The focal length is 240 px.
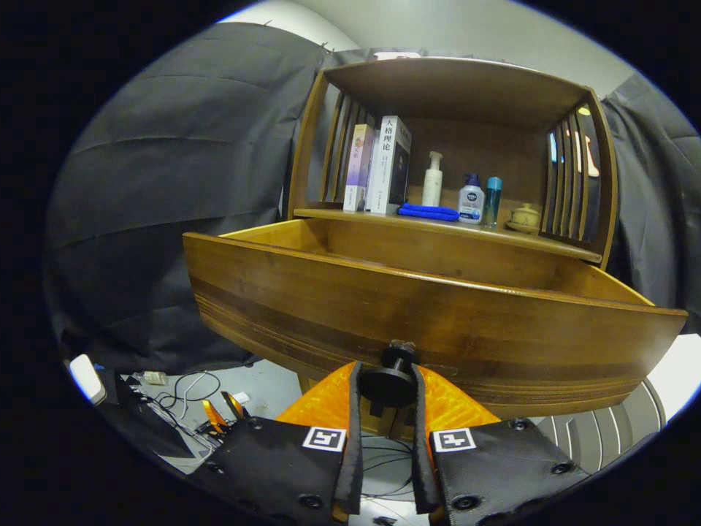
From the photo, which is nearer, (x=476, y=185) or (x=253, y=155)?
(x=476, y=185)

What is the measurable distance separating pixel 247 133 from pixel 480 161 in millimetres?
903

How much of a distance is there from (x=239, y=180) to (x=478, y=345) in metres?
1.00

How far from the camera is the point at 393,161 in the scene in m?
0.48

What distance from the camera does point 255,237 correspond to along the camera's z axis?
1.086 feet

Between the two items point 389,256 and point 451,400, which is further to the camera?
point 389,256

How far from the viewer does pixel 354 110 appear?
51.0cm

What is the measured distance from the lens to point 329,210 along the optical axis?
453 mm

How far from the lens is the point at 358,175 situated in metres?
0.50

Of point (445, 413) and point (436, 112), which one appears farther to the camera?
point (436, 112)

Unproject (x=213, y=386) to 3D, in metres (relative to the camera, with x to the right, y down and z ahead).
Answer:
(-0.647, 0.600, 0.799)

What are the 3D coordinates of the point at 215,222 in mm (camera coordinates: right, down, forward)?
(-530, -180, 807)

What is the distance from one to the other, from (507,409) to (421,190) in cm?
64.4

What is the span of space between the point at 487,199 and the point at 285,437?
24.23 inches

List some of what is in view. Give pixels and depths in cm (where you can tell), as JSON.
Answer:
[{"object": "dark round knob", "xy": [392, 379], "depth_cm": 12.1}, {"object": "blue cloth", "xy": [429, 212], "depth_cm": 49.8}, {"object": "wooden cabinet", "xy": [456, 88]}]

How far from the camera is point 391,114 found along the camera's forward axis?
0.60 meters

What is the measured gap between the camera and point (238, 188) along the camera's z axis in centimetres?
85.1

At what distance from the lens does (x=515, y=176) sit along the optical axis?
518 millimetres
